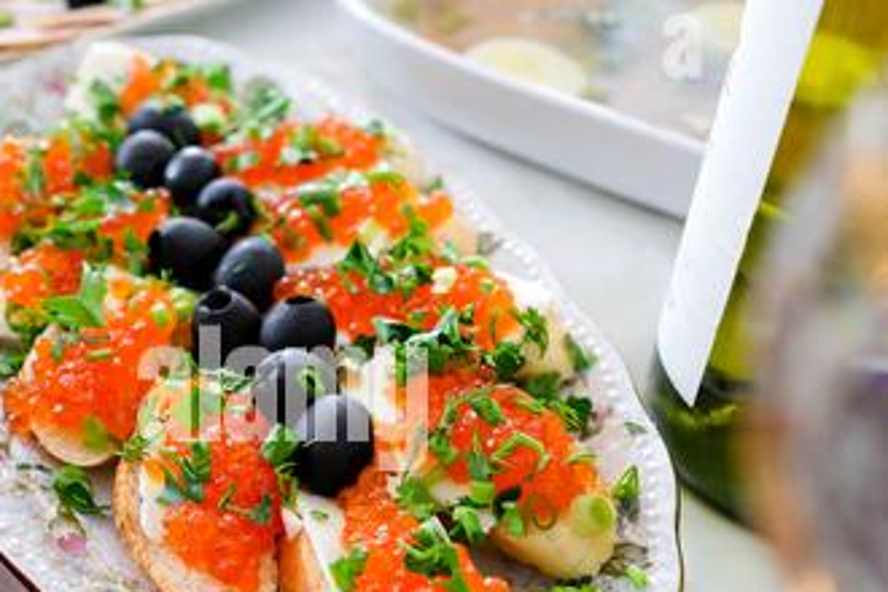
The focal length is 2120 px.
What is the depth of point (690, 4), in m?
0.844
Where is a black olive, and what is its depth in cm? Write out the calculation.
Location: (335, 445)
Edge pixels: (321, 493), (345, 396)
Span in the image = √((345 - 321)² + (493 - 396)²) = 100 px
Actual span ≈ 2.9 cm
Distance = focal length × actual span / span in the image = 2120 × 2.9 / 100 = 61.5 cm
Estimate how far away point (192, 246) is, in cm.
69.6
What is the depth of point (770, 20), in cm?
59.2
